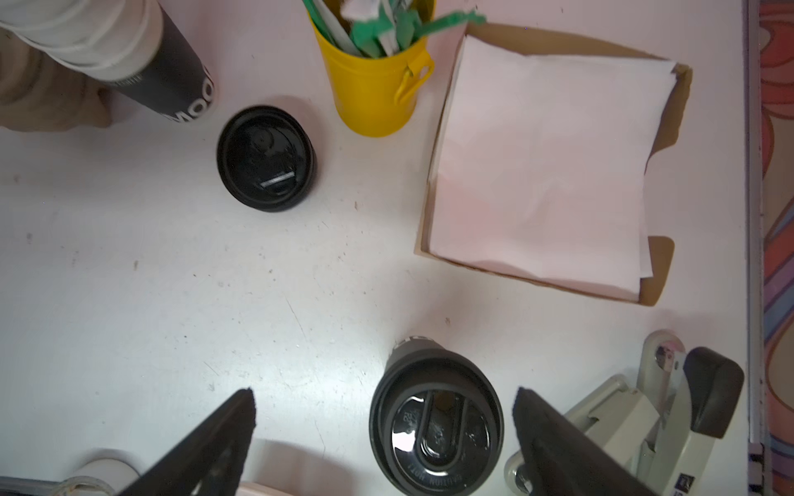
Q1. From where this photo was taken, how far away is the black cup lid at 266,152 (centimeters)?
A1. 28.3 cm

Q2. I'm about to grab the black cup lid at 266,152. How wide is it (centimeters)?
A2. 9.3 cm

